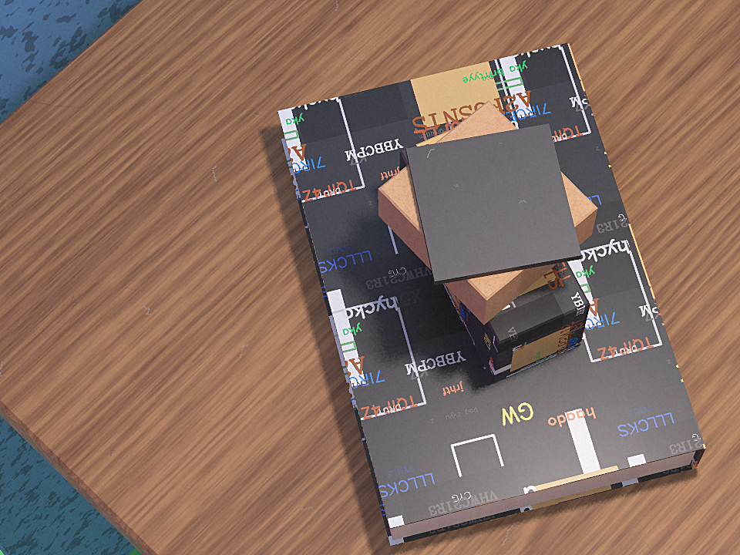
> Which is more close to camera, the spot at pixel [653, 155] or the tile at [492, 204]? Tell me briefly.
The tile at [492, 204].
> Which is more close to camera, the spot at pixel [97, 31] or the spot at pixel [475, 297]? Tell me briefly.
The spot at pixel [475, 297].
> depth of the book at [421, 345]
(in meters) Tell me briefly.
0.826 m.
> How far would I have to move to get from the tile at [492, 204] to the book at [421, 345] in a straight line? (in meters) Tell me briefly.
Approximately 0.088 m.
